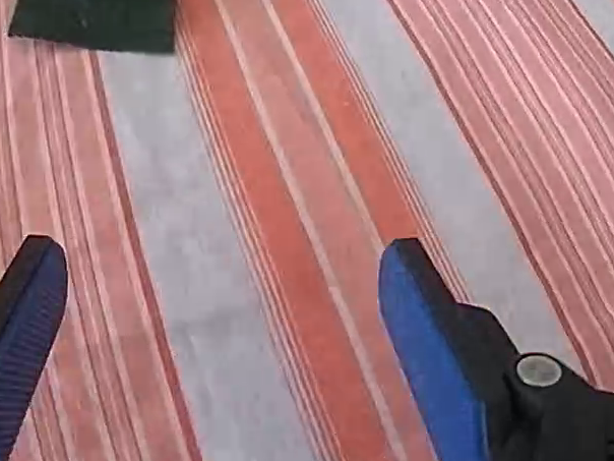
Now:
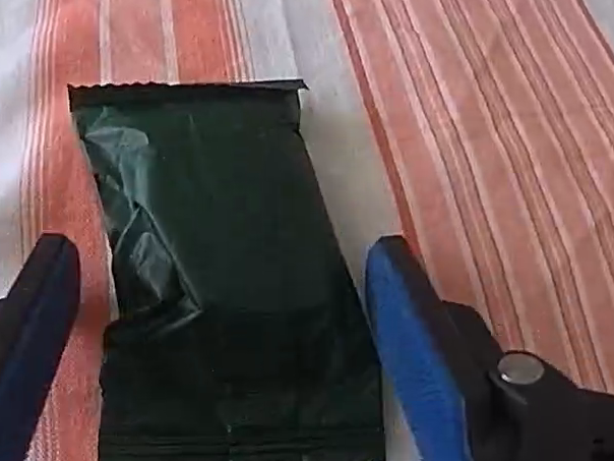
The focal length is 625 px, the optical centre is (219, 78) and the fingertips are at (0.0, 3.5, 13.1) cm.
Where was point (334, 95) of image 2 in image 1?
out of view
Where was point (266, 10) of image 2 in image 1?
out of view
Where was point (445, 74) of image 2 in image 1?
out of view
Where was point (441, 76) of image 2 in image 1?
out of view
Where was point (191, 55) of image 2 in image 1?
out of view
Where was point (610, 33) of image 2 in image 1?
[122, 116]
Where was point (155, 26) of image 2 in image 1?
out of view
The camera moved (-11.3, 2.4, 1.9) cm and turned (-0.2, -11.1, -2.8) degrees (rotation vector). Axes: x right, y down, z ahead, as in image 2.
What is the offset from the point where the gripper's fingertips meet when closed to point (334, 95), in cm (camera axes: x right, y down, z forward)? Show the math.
Same point in image 1: out of view, so can't triangulate
Depth: about 15.0 cm
Right of the camera = (x - centre x) * depth / focal length = (334 - 219) * 15.0 / 625 = 2.8 cm
Down from the camera = (y - centre y) * depth / focal length = (95 - 78) * 15.0 / 625 = 0.4 cm
From the fingertips = (right, down, depth) - fingertips = (2.8, 0.4, 15.0) - (0.0, 3.5, 13.1) = (2.8, -3.1, 1.9) cm
Between the fingers? no
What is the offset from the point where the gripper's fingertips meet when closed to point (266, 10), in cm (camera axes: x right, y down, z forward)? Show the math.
Same point in image 1: out of view, so can't triangulate
Depth: about 16.7 cm
Right of the camera = (x - centre x) * depth / focal length = (266 - 219) * 16.7 / 625 = 1.3 cm
Down from the camera = (y - centre y) * depth / focal length = (10 - 78) * 16.7 / 625 = -1.8 cm
From the fingertips = (right, down, depth) - fingertips = (1.3, -1.8, 16.7) - (0.0, 3.5, 13.1) = (1.3, -5.3, 3.6) cm
Between the fingers? no
